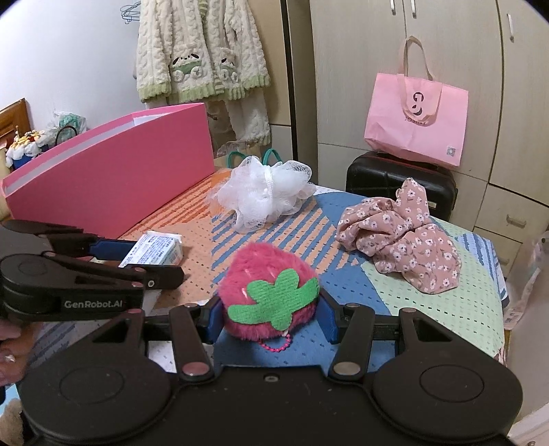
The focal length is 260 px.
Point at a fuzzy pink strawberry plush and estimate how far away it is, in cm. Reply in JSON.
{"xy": [268, 274], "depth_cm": 12.3}
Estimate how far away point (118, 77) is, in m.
1.03
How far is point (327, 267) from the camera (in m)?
0.19
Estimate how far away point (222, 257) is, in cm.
21.3
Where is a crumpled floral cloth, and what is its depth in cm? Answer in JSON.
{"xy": [401, 233], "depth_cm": 16.5}
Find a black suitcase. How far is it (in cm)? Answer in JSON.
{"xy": [394, 178], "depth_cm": 65.9}
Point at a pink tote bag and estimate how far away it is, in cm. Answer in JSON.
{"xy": [415, 120], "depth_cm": 60.4}
